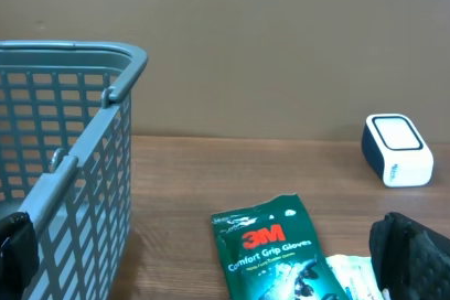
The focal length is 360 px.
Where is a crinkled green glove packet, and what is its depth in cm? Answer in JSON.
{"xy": [272, 261], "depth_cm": 44.7}
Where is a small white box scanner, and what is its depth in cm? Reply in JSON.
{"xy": [396, 149], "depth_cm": 62.4}
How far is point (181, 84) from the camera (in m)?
0.749
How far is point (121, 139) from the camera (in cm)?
36.8
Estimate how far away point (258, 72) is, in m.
0.723
